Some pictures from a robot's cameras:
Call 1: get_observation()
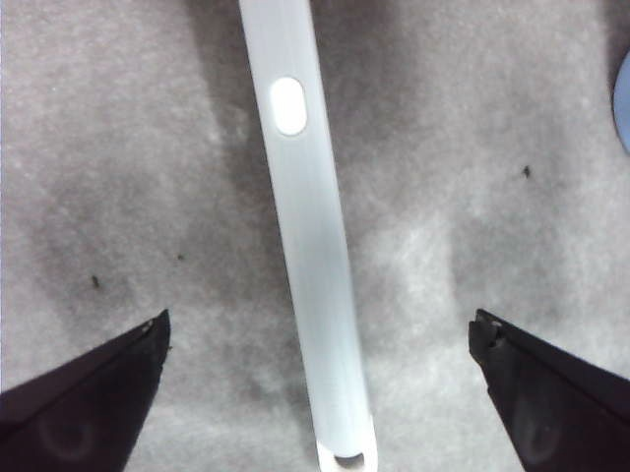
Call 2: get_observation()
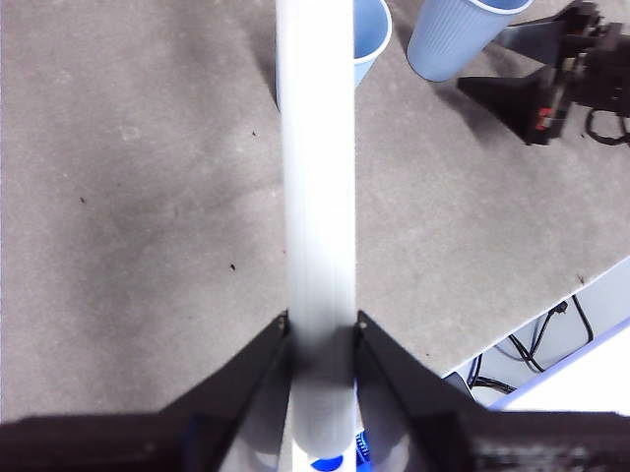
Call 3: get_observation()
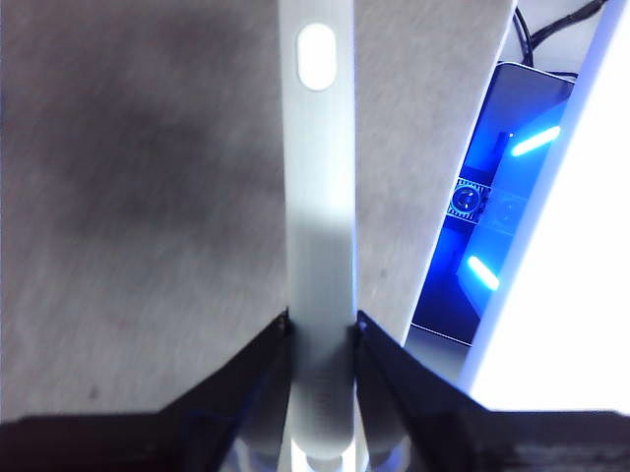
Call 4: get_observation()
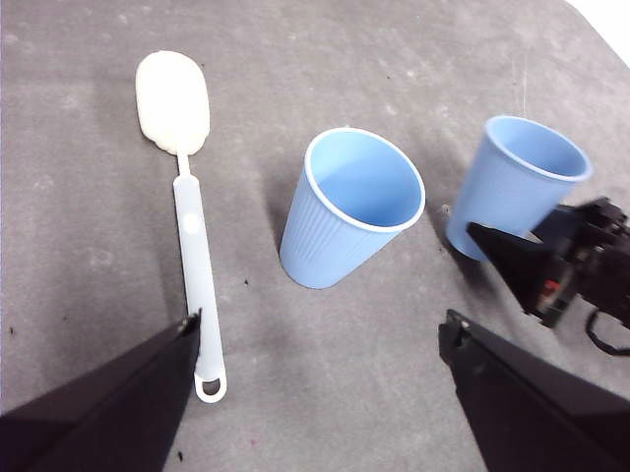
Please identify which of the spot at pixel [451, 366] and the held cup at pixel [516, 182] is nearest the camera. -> The spot at pixel [451, 366].
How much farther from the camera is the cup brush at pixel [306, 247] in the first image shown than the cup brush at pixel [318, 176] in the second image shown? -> 2.5cm.
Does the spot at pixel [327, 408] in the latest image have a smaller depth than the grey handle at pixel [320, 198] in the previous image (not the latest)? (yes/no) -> No.
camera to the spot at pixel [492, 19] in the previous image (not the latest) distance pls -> 21.7cm.
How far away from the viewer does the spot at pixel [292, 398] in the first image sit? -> 15.2cm.
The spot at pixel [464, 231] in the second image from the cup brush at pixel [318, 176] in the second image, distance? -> 32.7cm.
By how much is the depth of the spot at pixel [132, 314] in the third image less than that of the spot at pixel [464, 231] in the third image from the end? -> 16.5cm.
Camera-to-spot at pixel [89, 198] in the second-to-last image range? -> 23.7cm.
